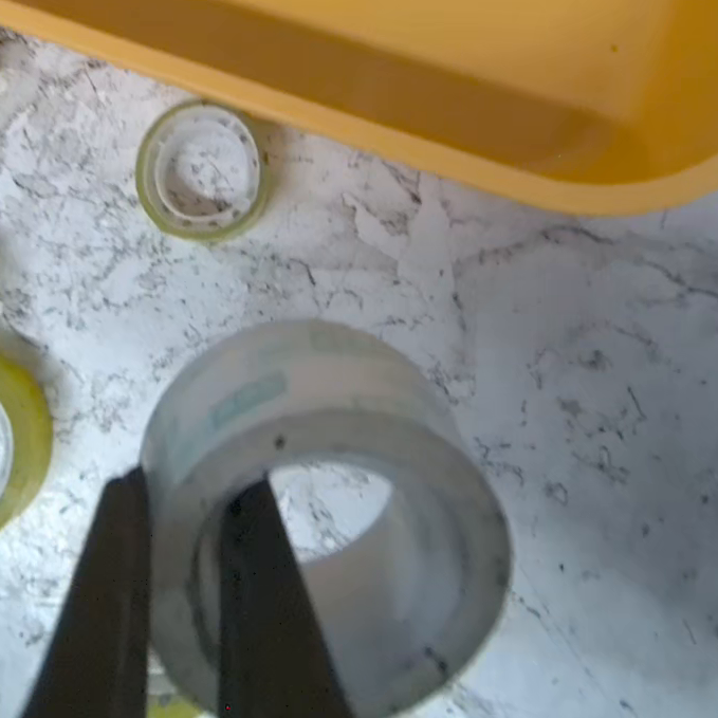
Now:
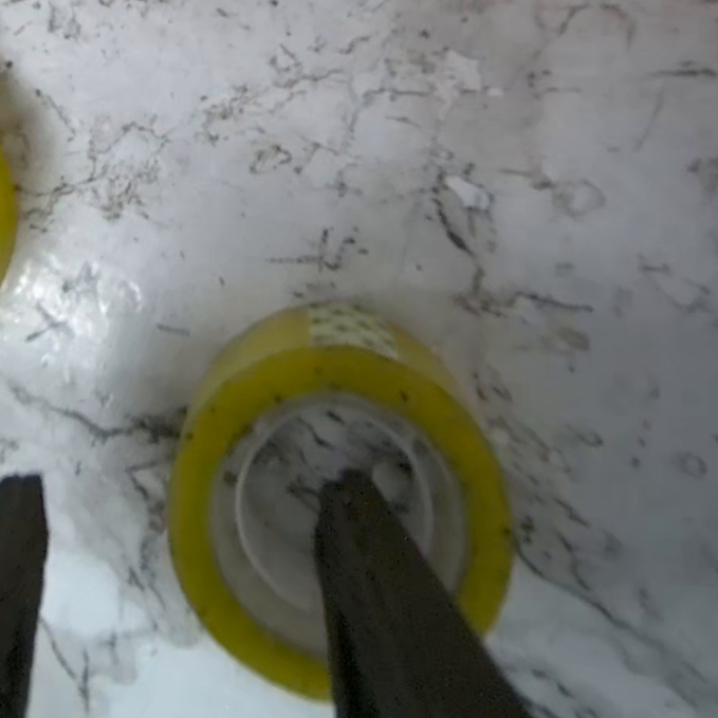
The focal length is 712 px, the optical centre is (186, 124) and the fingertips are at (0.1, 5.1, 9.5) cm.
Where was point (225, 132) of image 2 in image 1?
[163, 375]
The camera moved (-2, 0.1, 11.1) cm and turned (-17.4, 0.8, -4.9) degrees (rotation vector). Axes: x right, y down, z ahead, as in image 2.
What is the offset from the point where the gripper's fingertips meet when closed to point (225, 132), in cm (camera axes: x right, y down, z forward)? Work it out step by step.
In image 1: (163, 375)
Lens distortion: small
Without the rotation = (163, 375) rotated by (17.4, -0.8, 4.9) degrees = (143, 146)
Parallax in x = 143 - 225 = -82 px
Pixels from centre = 143 - 186 = -43 px
Depth = (focal length * move right - pixels from centre * move ahead) / parallax = (712 * (-2) - (-43) * 11.1) / (-82) = (-1424 - (-477.3)) / (-82) = -946.7 / (-82) = 11.5 cm
Right of the camera = (x - centre x) * depth / focal length = (225 - 186) * 11.5 / 712 = 0.6 cm
Down from the camera = (y - centre y) * depth / focal length = (132 - 124) * 11.5 / 712 = 0.1 cm
From the fingertips = (right, down, depth) - fingertips = (0.6, 0.1, 11.5) - (0.1, 5.1, 9.5) = (0.5, -5.0, 2.0) cm
Would the fingertips close on that exact spot? no
